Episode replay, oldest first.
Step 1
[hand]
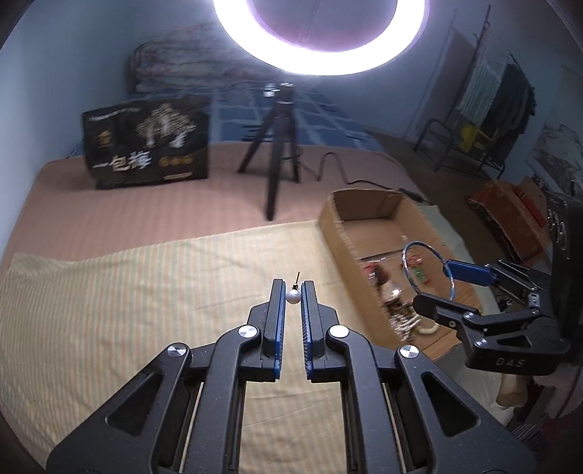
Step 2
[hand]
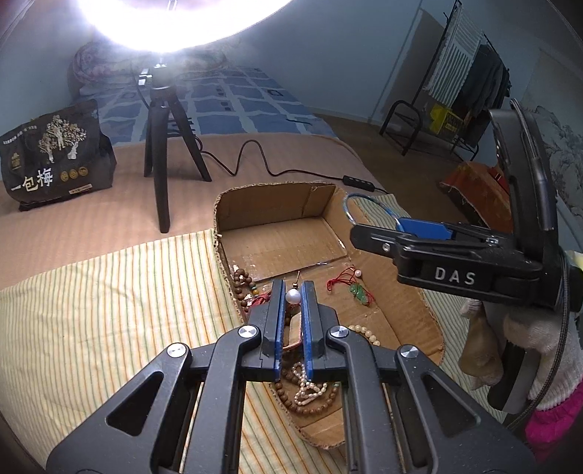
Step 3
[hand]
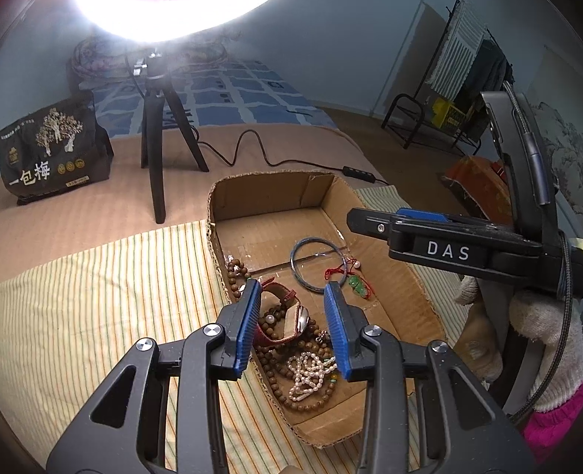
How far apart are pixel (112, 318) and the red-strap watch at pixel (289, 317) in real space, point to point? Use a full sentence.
The distance from pixel (112, 318) to the red-strap watch at pixel (289, 317) is 17.9cm.
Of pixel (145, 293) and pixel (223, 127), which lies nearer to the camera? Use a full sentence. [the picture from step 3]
Out of pixel (145, 293) and pixel (223, 127), closest to the camera is pixel (145, 293).
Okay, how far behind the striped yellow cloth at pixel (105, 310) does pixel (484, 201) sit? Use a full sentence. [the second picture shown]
The extra depth of pixel (484, 201) over the striped yellow cloth at pixel (105, 310) is 90.1cm.
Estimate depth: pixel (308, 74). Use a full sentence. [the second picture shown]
The depth of pixel (308, 74) is 132.5cm.
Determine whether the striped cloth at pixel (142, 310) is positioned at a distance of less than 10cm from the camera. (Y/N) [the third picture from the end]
N
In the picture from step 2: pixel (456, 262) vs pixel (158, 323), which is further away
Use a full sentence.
Seen from the camera, of pixel (456, 262) and pixel (158, 323) the further one is pixel (158, 323).
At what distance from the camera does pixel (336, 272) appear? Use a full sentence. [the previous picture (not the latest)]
From the lens, pixel (336, 272) is about 27.8cm away.
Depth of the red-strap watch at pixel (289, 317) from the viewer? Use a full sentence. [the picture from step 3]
The distance between the lens and the red-strap watch at pixel (289, 317) is 19.9cm.
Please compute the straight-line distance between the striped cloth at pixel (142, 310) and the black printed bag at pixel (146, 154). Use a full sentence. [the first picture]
The 3D distance between the striped cloth at pixel (142, 310) and the black printed bag at pixel (146, 154) comes to 24.4cm.
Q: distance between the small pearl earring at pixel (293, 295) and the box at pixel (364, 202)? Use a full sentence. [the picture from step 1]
The 3D distance between the small pearl earring at pixel (293, 295) and the box at pixel (364, 202) comes to 27.7cm.
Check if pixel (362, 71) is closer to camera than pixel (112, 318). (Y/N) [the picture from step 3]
N
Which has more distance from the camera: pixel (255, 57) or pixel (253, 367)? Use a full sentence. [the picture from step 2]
Comparing pixel (253, 367) with pixel (255, 57), the object at greater depth is pixel (255, 57).
